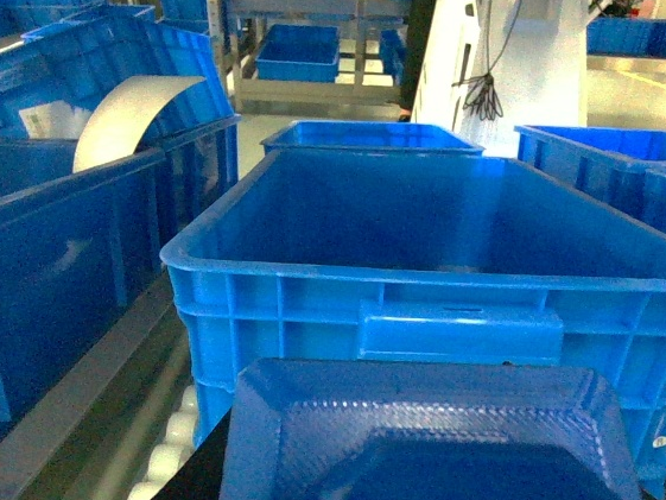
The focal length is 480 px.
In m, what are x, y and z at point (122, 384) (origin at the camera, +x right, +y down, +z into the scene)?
(-0.175, 0.112, 0.400)

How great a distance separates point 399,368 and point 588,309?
20.2cm

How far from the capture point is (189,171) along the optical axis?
76.5 centimetres

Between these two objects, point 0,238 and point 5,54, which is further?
point 5,54

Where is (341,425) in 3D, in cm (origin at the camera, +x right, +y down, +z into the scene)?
(0.1, 2.8, 7.4)

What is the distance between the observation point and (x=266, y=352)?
26.4cm

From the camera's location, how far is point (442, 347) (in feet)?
0.78

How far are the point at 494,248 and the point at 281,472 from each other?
24.24 inches

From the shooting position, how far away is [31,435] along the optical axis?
1.076 ft

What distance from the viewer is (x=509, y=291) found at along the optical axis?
0.782 ft

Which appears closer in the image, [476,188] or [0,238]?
[0,238]

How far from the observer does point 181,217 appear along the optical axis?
73.9cm

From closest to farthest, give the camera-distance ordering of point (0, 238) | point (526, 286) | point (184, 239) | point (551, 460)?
point (551, 460) → point (526, 286) → point (184, 239) → point (0, 238)

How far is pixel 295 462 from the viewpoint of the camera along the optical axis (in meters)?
0.07

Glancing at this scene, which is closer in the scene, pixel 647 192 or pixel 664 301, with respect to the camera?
pixel 664 301

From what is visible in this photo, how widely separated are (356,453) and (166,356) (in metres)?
0.43

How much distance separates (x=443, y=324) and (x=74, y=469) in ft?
0.90

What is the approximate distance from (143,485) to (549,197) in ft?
1.46

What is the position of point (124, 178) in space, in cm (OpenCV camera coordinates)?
(-22.2, -7.5, 52.3)

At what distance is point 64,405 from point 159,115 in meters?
0.45

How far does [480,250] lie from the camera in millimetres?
659

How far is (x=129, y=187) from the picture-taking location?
53.9 centimetres

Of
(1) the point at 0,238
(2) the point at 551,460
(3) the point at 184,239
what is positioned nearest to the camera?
(2) the point at 551,460
